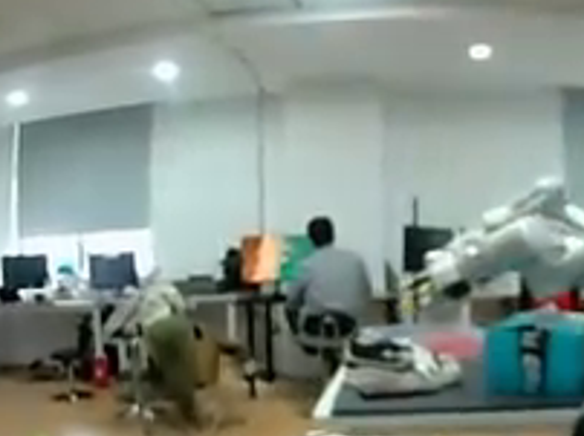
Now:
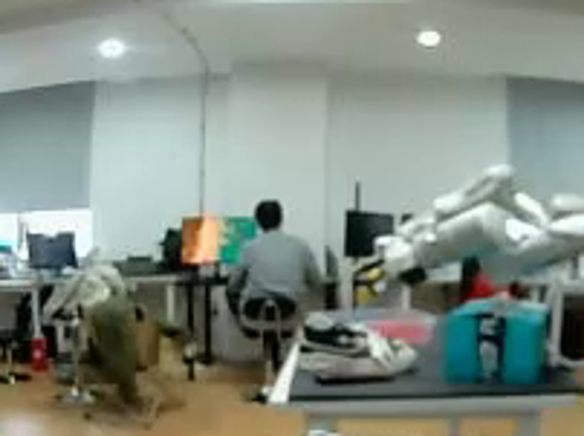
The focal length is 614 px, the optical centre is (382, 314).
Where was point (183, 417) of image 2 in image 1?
[243, 433]
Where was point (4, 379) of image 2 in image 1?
[66, 396]
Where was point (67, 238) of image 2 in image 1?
[128, 258]
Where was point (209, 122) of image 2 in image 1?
[266, 142]
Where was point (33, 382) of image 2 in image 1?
[95, 399]
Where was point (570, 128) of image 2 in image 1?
out of view
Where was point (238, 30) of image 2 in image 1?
[289, 50]
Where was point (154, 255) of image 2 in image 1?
[215, 274]
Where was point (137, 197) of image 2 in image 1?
[198, 217]
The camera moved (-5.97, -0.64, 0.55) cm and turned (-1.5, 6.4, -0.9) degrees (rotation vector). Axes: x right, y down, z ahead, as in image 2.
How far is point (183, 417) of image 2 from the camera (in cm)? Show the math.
Match in image 1: (243, 433)
Lens distortion: too large to triangulate
Estimated depth ≈ 348.6 cm
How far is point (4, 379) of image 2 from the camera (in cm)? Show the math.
Match in image 1: (66, 396)
Lens distortion: too large to triangulate
Estimated depth ≈ 399.0 cm
